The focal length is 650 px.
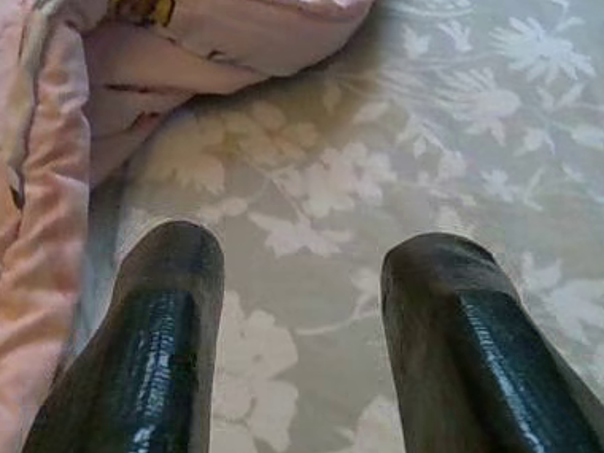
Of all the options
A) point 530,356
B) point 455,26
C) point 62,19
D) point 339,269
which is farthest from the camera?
point 455,26

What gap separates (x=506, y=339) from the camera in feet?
0.22

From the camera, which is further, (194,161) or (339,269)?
(194,161)

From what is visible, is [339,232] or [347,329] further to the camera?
[339,232]

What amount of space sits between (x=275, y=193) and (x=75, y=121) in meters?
0.14

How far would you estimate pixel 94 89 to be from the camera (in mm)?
383

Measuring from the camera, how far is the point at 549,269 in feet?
1.34

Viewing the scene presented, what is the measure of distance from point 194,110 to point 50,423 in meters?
0.40

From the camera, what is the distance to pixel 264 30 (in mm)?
425

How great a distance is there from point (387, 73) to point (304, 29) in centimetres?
9.1

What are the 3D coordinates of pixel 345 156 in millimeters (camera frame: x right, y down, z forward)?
(30, -47, 443)

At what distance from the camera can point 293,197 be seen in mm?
416

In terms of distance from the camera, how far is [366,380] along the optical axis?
0.34 m

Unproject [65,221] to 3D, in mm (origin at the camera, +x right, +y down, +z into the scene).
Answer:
(-123, -2, 327)

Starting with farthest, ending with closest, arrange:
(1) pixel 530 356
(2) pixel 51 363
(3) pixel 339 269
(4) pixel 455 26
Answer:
(4) pixel 455 26 > (3) pixel 339 269 > (2) pixel 51 363 > (1) pixel 530 356

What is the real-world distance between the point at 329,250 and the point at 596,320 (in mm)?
163

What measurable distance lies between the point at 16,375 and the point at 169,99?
205 millimetres

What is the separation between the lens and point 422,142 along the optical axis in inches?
18.16

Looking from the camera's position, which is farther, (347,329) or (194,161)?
(194,161)

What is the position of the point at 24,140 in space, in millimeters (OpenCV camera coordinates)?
(-144, -45, 324)

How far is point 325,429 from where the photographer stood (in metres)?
0.32

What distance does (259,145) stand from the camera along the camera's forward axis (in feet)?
1.44

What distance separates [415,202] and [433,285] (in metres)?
0.35
